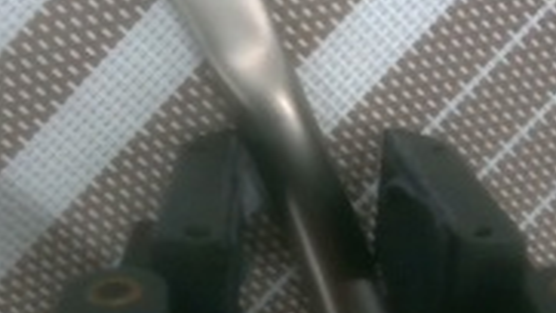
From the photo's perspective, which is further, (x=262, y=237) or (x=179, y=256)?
(x=262, y=237)

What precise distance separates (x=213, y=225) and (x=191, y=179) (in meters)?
0.011

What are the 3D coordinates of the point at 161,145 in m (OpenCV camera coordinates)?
(-0.019, -0.002, 0.108)

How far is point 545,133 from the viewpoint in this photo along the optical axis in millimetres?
122

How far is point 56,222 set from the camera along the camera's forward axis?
108 millimetres

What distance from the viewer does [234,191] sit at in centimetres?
8.2

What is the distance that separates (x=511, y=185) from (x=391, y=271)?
0.146 ft

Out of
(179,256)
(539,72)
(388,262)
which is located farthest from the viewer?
(539,72)

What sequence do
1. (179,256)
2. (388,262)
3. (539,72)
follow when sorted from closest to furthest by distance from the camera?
(179,256) → (388,262) → (539,72)

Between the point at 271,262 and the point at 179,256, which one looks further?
the point at 271,262

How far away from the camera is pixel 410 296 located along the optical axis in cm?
8.2

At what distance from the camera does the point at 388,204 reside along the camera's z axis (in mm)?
91

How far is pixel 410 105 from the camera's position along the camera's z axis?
11.5 centimetres

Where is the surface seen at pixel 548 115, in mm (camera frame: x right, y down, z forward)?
(48, -7, 121)

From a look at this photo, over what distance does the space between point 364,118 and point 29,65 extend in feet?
0.181

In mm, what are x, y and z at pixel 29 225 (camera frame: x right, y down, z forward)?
(-41, 11, 108)

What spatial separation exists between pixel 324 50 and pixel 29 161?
51 mm

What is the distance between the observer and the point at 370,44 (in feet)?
0.365

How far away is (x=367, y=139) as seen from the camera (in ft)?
0.374

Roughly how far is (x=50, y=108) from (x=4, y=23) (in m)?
0.015

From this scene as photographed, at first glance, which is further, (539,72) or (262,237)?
(539,72)

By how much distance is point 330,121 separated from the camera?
109mm
